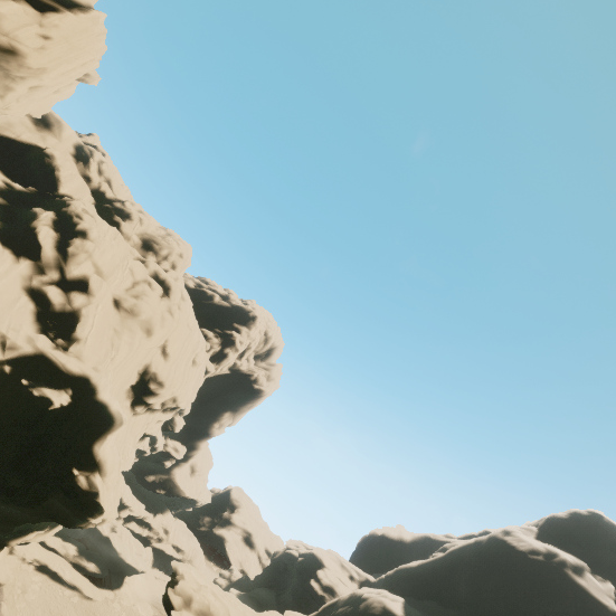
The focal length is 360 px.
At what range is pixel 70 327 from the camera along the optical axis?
24518mm

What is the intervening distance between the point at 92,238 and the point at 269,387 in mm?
44244

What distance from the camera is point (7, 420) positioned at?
18.5m

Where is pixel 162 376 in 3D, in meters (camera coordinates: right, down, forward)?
(-13.82, 6.50, 32.60)

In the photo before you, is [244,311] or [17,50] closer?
[17,50]

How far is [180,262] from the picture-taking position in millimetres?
45046

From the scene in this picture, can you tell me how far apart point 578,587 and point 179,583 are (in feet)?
152

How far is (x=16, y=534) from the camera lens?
1100 inches

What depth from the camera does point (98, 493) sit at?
18788 mm

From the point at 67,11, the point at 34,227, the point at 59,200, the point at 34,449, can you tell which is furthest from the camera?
the point at 59,200

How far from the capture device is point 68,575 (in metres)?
39.8

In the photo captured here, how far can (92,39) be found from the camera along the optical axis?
27.3m

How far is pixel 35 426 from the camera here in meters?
18.3

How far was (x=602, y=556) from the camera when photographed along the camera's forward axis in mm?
49809

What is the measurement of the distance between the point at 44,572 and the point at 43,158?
46.8m

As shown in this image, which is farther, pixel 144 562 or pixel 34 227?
pixel 144 562

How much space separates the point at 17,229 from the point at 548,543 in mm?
71888

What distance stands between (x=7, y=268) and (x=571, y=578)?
2572 inches

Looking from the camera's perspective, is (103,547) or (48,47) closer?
(48,47)

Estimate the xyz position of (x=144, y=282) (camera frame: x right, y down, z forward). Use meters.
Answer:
(-16.53, -2.48, 35.13)

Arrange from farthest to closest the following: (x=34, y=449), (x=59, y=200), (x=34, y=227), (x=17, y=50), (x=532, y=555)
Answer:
(x=532, y=555) → (x=59, y=200) → (x=34, y=227) → (x=17, y=50) → (x=34, y=449)

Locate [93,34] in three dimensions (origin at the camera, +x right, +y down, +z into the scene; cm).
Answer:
(-1613, -2030, 2681)

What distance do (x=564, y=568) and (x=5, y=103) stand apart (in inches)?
2954
